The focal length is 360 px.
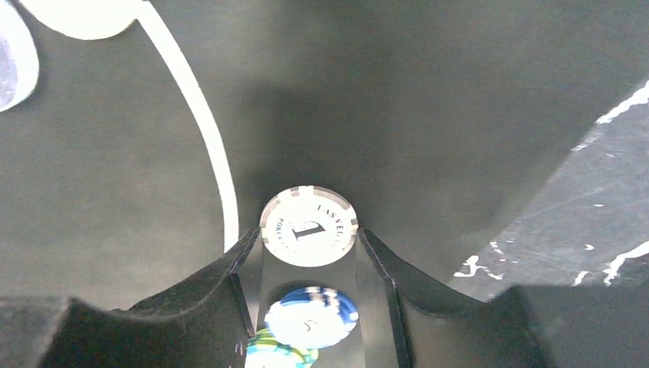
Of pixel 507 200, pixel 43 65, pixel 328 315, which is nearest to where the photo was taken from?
pixel 43 65

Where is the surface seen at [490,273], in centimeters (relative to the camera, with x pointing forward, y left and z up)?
(16.5, -7.6, -4.1)

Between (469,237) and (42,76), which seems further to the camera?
(469,237)

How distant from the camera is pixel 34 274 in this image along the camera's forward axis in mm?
181

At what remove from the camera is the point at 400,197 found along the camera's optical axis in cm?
14.3

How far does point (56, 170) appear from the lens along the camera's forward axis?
0.143m

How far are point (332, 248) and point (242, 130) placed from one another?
0.197 ft

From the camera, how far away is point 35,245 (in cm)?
16.8

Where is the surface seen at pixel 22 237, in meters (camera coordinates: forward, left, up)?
(0.165, 0.144, -0.025)

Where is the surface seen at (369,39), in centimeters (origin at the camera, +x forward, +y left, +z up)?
(11.0, -1.4, 4.4)

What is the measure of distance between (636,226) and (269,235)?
0.484ft

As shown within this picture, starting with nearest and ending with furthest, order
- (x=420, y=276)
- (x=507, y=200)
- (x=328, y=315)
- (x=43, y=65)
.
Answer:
1. (x=420, y=276)
2. (x=43, y=65)
3. (x=507, y=200)
4. (x=328, y=315)

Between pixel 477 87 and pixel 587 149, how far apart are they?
4.8 centimetres

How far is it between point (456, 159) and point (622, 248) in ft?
0.288

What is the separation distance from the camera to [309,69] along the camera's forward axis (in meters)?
0.116

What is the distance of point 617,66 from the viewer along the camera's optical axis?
4.40 inches

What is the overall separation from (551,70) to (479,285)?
0.330 feet

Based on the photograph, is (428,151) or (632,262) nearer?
(428,151)

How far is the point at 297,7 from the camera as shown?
0.106 meters

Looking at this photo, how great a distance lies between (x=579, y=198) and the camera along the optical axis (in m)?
0.139

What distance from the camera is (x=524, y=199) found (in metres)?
0.141

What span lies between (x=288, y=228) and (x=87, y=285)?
122 millimetres

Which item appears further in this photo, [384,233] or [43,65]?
[384,233]
